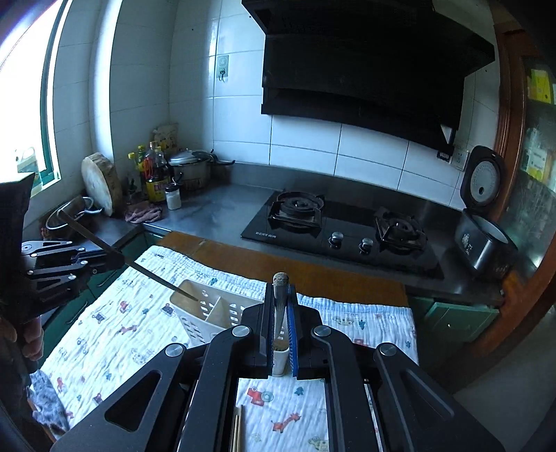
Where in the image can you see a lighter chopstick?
(279, 302)

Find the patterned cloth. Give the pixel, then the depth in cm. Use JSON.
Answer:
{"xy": [111, 333], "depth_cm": 33.6}

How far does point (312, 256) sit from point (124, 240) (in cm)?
70.7

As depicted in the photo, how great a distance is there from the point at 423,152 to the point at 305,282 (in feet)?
2.71

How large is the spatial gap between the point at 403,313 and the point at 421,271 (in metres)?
0.25

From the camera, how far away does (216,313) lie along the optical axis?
32.1cm

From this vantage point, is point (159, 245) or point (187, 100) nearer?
point (159, 245)

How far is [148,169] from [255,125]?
55.2cm

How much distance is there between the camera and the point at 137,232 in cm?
74.2

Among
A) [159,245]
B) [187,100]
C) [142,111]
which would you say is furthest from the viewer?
[187,100]

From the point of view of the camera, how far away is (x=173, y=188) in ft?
2.66

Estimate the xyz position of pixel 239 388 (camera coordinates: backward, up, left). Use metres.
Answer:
(-0.302, -0.264, 0.065)

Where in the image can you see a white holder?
(205,313)

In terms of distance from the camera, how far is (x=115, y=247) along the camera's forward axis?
64.2 cm

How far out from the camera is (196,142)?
107.8cm

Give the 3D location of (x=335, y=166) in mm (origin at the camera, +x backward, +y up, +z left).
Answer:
(-956, 335, -277)

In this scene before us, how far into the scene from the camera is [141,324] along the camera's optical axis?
1.249ft

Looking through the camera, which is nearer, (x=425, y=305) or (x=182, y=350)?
(x=182, y=350)

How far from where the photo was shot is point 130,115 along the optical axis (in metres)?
0.75

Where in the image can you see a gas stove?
[341,233]

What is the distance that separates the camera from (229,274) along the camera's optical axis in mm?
543

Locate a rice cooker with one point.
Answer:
(483, 222)
